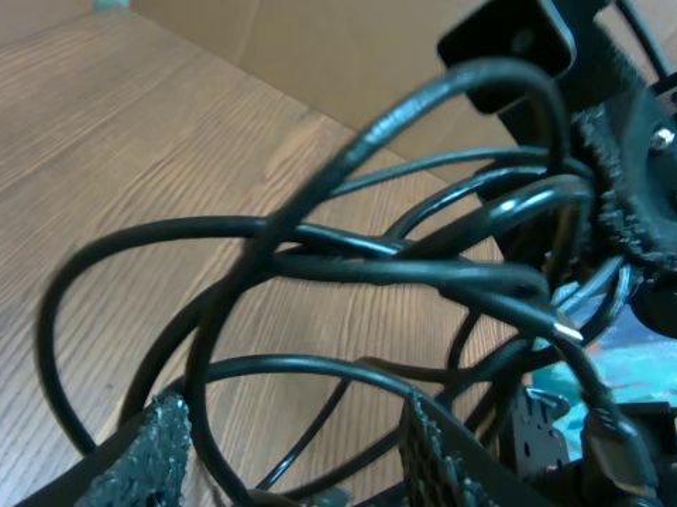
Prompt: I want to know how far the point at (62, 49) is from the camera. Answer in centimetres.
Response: 61

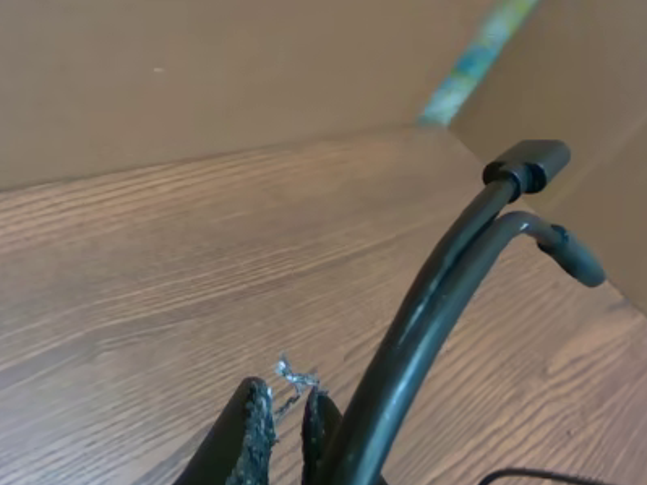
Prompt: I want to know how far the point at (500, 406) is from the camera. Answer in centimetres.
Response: 51

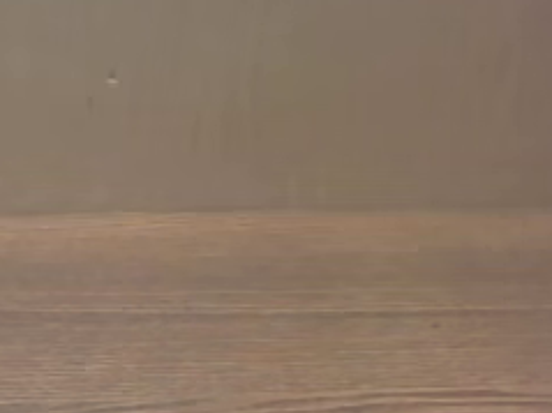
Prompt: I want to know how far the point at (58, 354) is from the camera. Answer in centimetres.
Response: 43

